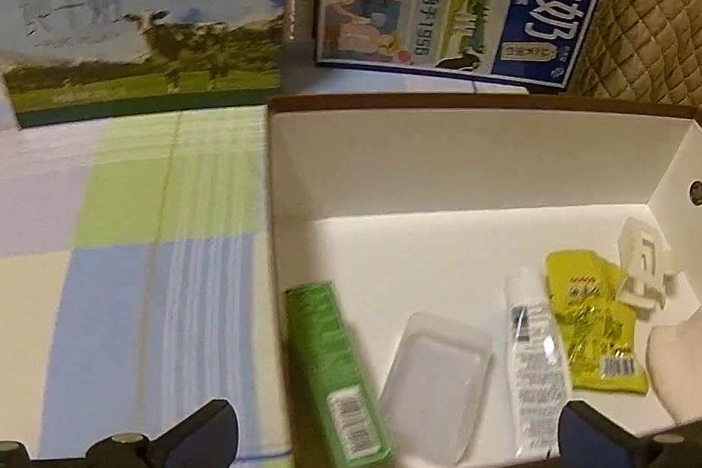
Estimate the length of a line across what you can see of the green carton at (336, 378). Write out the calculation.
Physical size ≈ 3.2 cm
Opposite edges: (306, 389), (363, 369)
Size in the image = √((363 - 306)² + (389 - 369)²) = 60 px
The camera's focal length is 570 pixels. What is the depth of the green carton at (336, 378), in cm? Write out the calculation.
Distance from the camera = focal length · physical size / size in the image = 570 · 3.2 / 60 = 30.4 cm
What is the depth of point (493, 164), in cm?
42.2
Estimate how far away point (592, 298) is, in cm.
39.6
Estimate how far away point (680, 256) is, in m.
0.46
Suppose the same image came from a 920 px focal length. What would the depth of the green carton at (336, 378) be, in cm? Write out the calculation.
Distance from the camera = focal length · physical size / size in the image = 920 · 3.2 / 60 = 49.1 cm
